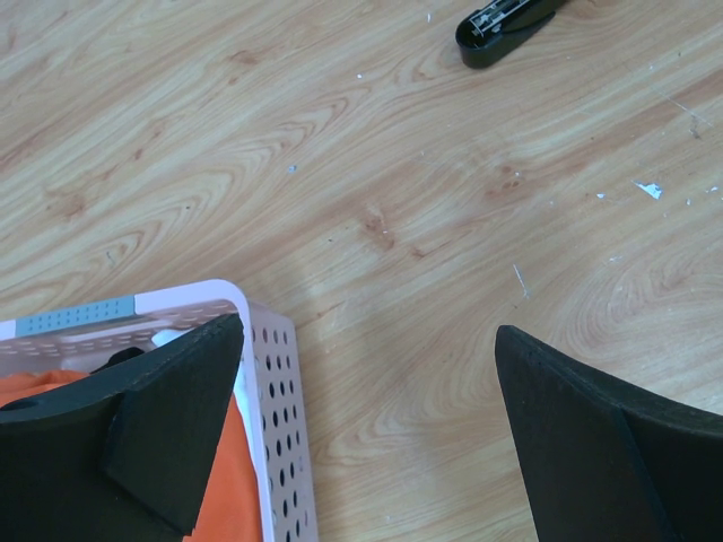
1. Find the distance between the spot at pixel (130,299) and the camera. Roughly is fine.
23 cm.
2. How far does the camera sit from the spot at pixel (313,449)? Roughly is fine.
28 cm.
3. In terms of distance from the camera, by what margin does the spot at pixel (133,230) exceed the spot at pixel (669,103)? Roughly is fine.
7 cm.
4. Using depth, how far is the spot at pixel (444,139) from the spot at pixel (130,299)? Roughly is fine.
22 cm.
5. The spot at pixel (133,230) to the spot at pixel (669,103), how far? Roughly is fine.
38 cm.
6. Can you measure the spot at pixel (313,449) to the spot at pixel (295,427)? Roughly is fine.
3 cm.
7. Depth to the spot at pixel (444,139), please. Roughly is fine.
30 cm.
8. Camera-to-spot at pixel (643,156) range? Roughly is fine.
27 cm.
